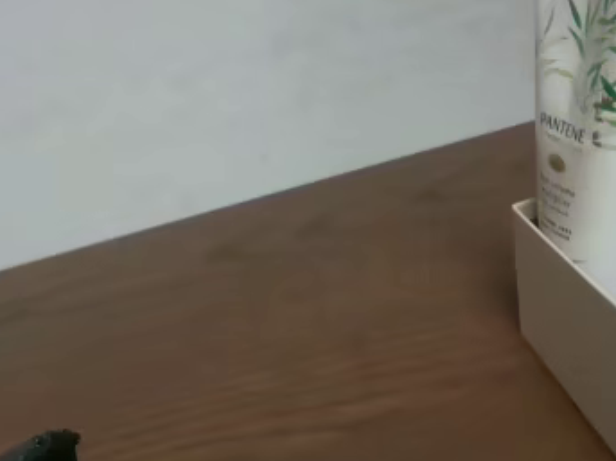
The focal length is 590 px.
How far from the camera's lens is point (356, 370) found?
0.36m

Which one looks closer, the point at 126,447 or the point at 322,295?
the point at 126,447

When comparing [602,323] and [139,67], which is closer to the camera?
[602,323]

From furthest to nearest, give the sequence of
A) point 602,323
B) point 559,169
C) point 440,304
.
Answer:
1. point 440,304
2. point 559,169
3. point 602,323

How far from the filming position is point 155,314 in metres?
0.47

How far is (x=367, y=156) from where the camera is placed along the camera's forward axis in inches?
24.46

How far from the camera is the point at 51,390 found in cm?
41.6

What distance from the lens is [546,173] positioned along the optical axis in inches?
10.47

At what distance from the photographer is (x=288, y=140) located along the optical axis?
0.60 meters

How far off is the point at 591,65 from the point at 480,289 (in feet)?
0.66

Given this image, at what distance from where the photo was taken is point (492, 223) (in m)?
0.47

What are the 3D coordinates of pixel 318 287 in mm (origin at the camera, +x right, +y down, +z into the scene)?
(9, 44, 448)

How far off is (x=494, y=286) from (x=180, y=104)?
1.125 feet

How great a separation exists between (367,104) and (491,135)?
0.14m

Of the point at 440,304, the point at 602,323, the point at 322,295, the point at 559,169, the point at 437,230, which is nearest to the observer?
the point at 602,323

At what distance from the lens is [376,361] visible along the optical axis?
0.36 metres

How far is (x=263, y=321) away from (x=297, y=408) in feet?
0.31

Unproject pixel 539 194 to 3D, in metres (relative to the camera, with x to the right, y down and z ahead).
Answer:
(0.113, -0.017, 0.277)

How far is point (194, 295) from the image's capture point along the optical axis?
0.48m

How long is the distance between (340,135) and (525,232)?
0.34 m

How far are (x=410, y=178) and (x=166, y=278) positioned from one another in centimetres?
25.0

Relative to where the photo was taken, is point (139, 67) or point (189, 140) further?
point (189, 140)

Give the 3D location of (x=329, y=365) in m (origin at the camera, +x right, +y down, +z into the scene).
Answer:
(0.014, 0.086, 0.368)
